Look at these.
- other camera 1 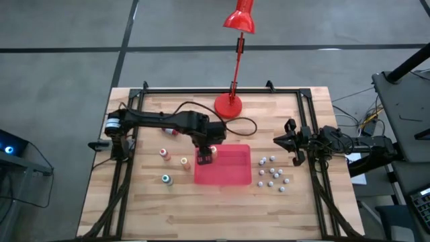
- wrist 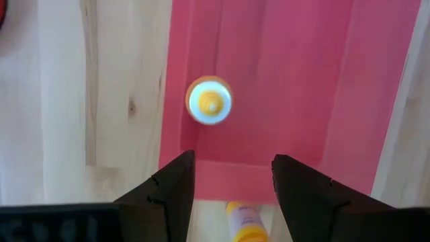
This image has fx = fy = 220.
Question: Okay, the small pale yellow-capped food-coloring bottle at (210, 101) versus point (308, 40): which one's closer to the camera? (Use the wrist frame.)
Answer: small pale yellow-capped food-coloring bottle at (210, 101)

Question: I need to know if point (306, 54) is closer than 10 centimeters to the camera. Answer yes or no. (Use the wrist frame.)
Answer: no

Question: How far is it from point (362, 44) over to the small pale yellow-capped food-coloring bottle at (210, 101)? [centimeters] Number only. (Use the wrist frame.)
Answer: 20.4

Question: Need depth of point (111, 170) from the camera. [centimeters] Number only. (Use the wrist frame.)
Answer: 24.0

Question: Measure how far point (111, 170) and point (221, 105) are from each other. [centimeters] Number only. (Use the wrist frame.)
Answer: 17.3

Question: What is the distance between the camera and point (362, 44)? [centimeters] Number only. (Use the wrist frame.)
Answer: 23.2

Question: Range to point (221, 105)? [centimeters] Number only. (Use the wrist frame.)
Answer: 13.2

